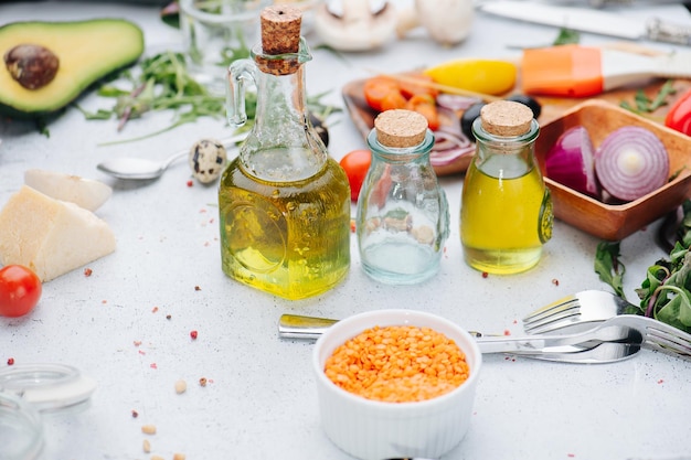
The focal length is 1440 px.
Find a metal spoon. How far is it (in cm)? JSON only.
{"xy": [150, 166], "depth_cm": 105.4}
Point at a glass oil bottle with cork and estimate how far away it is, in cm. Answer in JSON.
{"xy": [283, 177], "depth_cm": 88.8}
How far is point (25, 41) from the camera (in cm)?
113.3
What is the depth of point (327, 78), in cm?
120.5
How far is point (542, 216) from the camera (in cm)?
92.3
